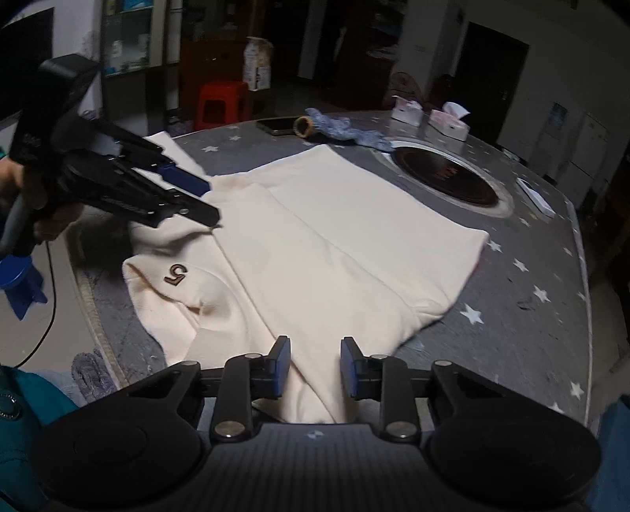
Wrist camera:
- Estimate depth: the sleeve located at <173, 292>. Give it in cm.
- 19.4 centimetres
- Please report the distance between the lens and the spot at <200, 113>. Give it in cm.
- 173.0 centimetres
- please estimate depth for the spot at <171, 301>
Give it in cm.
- 19.3 centimetres
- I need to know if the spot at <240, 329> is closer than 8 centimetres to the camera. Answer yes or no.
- no
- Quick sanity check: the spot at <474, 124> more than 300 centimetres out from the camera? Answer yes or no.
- yes
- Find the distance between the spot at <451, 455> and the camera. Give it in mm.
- 44 millimetres
